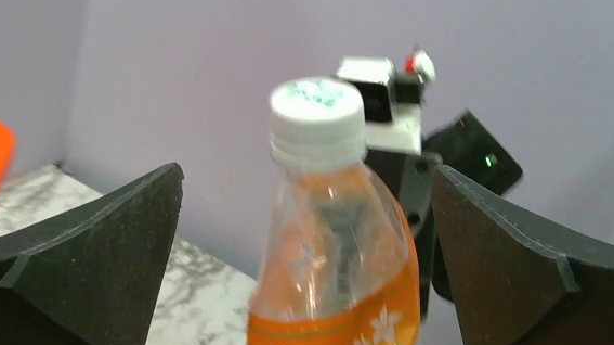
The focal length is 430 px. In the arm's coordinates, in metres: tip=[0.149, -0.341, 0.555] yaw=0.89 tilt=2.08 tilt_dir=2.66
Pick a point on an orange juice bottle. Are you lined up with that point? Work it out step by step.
Orange juice bottle: pixel (335, 308)
Where the gripper would land if lowered straight down: (306, 175)
Error right in the image ≈ 0.026 m
Error up in the image ≈ -0.013 m
Image right, in the arm's axes = (cos(yaw), sin(yaw)) = (cos(0.89), sin(0.89)) = (0.629, 0.777)
Image up, in the arm's axes = (-sin(yaw), cos(yaw)) = (-0.777, 0.629)
Move = error right × image right + error up × image up = 0.026 × (0.629, 0.777) + (-0.013) × (-0.777, 0.629) = (0.026, 0.012) m
Goal = tip + move = (0.149, -0.341) + (0.026, 0.012) = (0.175, -0.329) m
Distance to move = √(0.026² + 0.012²) = 0.029 m
Lined up (within 0.02 m)? 0.029 ≥ 0.02, so no
